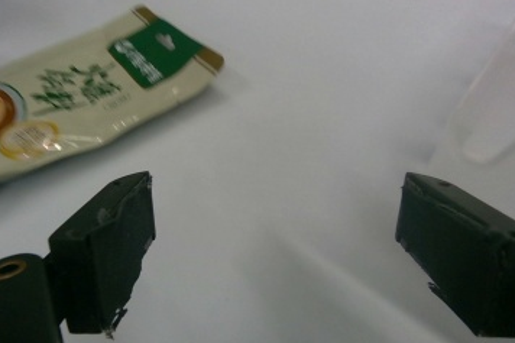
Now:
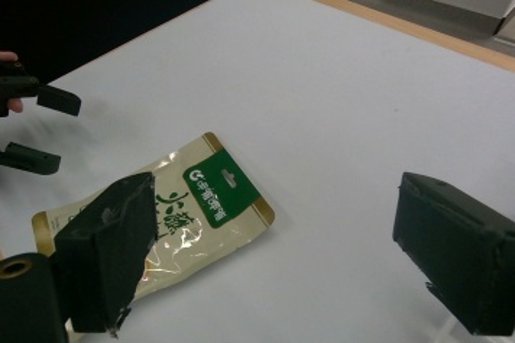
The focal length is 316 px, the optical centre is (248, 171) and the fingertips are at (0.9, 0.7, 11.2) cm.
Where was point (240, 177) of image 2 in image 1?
[179, 37]
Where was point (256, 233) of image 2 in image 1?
[201, 84]
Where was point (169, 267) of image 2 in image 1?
[88, 134]
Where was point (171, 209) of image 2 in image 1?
[91, 79]
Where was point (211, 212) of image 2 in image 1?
[144, 75]
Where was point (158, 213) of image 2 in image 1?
[76, 86]
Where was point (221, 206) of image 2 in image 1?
[155, 69]
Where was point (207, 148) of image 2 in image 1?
[137, 19]
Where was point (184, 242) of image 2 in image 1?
[108, 109]
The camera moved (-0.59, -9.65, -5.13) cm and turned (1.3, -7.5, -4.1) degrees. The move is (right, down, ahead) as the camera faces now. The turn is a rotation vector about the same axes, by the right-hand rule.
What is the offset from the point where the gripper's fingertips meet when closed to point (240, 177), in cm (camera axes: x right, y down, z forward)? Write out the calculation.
Match in image 1: (179, 37)
Lens distortion: small
With the camera's turn undone = (179, 37) rotated by (-1.3, 7.5, 4.1) degrees = (231, 45)
Disparity in y = 45 - 177 = -132 px
Pixels from centre = 45 - 171 = -126 px
Depth = (focal length * move down - pixels from centre * move ahead) / disparity = (316 * (-9.65) - (-126) * (-5.13)) / (-132) = (-3049.4 - 646.38) / (-132) = -3695.78 / (-132) = 28.0 cm
Right of the camera = (x - centre x) * depth / focal length = (240 - 248) * 28.0 / 316 = -0.7 cm
Down from the camera = (y - centre y) * depth / focal length = (177 - 171) * 28.0 / 316 = 0.5 cm
Offset = (right, down, depth) - fingertips = (-0.7, 0.5, 28.0) - (0.9, 0.7, 11.2) = (-1.6, -0.2, 16.8) cm
Is that point where the fingertips would close? no
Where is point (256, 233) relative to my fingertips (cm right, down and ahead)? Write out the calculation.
Match in image 1: (201, 84)
Lens distortion: small
With the camera's turn undone = (201, 84) rotated by (-1.3, 7.5, 4.1) degrees = (249, 91)
Disparity in y = 91 - 233 = -142 px
Pixels from centre = 91 - 171 = -80 px
Depth = (focal length * move down - pixels from centre * move ahead) / disparity = (316 * (-9.65) - (-80) * (-5.13)) / (-142) = (-3049.4 - 410.4) / (-142) = -3459.8 / (-142) = 24.4 cm
Right of the camera = (x - centre x) * depth / focal length = (256 - 248) * 24.4 / 316 = 0.6 cm
Down from the camera = (y - centre y) * depth / focal length = (233 - 171) * 24.4 / 316 = 4.8 cm
Offset = (right, down, depth) - fingertips = (0.6, 4.8, 24.4) - (0.9, 0.7, 11.2) = (-0.3, 4.1, 13.2) cm
Is that point where the fingertips would close? no
